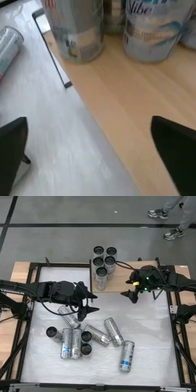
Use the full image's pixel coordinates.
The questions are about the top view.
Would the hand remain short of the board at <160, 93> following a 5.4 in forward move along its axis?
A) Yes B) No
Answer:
B) No
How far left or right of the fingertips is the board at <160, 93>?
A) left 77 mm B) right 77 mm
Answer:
B) right 77 mm
